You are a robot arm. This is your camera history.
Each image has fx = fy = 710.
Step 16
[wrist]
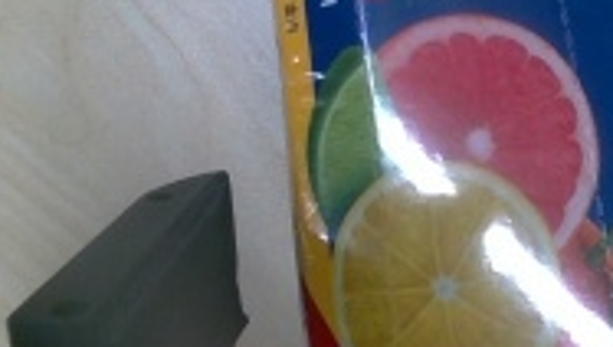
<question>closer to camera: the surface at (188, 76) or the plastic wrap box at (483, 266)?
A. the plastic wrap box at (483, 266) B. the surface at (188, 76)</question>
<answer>A.</answer>
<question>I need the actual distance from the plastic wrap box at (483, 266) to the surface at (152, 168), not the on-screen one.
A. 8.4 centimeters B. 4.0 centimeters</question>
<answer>A.</answer>
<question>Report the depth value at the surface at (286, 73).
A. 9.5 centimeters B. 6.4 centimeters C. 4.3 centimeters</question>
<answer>A.</answer>
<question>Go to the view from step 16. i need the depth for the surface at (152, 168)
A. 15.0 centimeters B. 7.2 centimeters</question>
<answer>A.</answer>
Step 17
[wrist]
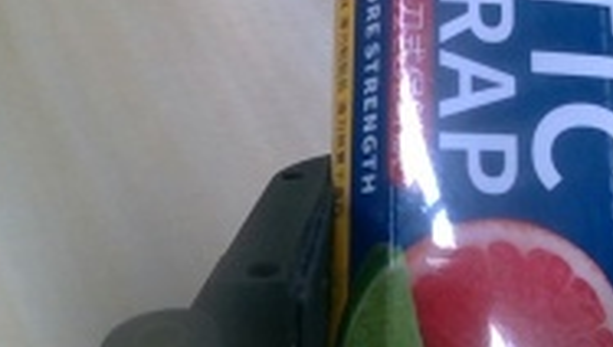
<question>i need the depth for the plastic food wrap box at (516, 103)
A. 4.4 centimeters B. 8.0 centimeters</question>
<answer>B.</answer>
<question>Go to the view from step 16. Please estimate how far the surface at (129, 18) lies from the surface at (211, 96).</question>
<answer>2.5 centimeters</answer>
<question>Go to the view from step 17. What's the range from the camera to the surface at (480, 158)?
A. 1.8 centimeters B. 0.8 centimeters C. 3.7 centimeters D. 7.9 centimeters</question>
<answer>D.</answer>
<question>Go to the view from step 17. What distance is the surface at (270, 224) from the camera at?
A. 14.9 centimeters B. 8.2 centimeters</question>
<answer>B.</answer>
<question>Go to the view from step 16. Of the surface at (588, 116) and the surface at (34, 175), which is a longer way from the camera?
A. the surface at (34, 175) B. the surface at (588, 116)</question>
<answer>A.</answer>
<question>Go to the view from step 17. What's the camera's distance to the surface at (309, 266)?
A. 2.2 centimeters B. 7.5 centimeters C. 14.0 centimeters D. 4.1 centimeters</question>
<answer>B.</answer>
